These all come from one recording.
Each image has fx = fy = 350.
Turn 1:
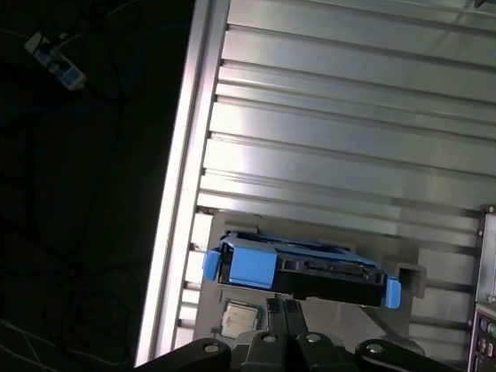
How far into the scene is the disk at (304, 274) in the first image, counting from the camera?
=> 21.2 cm.
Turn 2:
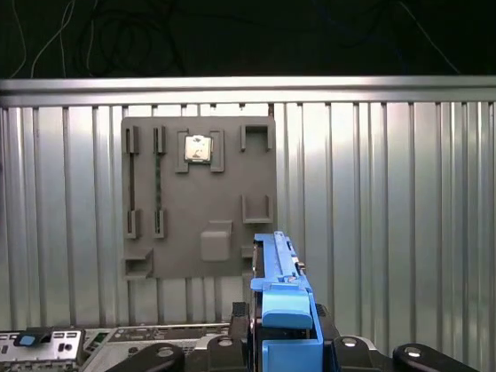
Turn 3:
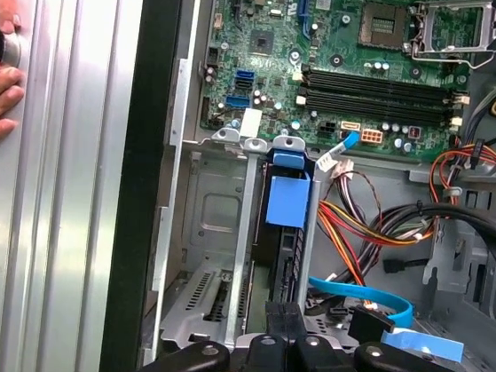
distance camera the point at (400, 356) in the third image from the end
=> 10.0 cm.
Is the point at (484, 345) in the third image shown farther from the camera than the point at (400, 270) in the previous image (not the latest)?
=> No.
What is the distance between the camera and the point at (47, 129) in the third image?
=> 35.5 cm.
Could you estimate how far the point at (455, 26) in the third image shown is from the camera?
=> 32.1 cm.
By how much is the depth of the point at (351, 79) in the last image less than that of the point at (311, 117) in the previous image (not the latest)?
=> 16.2 cm.
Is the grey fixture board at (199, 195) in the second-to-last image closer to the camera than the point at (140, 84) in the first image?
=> Yes.
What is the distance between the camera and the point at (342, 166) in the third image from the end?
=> 36.8 cm.
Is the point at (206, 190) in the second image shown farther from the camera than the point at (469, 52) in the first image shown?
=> Yes.
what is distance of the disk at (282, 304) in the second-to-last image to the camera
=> 12.2 cm.
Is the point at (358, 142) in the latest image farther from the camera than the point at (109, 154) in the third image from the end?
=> No.
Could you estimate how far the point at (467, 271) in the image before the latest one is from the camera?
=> 49.3 cm.
